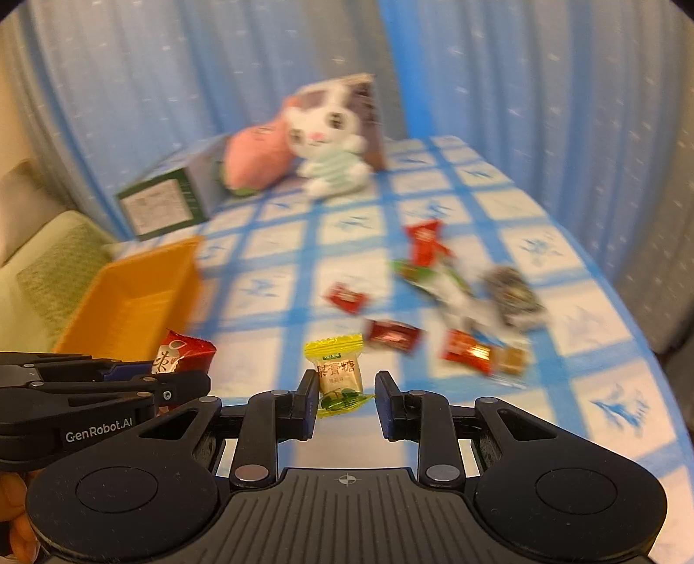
Compared with the yellow candy at (337, 374), is the blue-check tablecloth at (601, 405) closer to the camera?
A. No B. Yes
Answer: A
Depth check: which is nearer the camera, the snacks at (394, 337) or the surface at (262, 60)?
A. the snacks at (394, 337) B. the surface at (262, 60)
Answer: A
I'd like the distance from the camera to the surface at (508, 132).
A. 1018 mm B. 669 mm C. 289 mm D. 440 mm
Answer: B
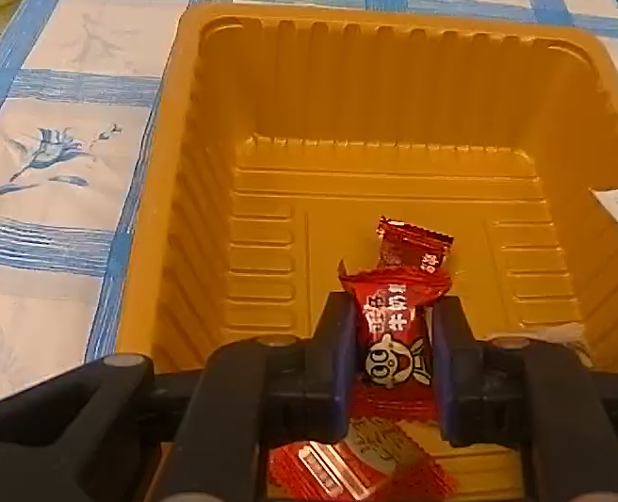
Compared with the red candy at (400, 336), is the surface at (519, 97) closer to the camera?
A. Yes B. No
Answer: B
Depth check: which is nearer the camera, the tray at (191, 148) or the surface at (502, 71)?
A. the tray at (191, 148) B. the surface at (502, 71)
Answer: A
I'd like the distance from the camera to the surface at (202, 114).
A. 306 mm B. 437 mm
Answer: A
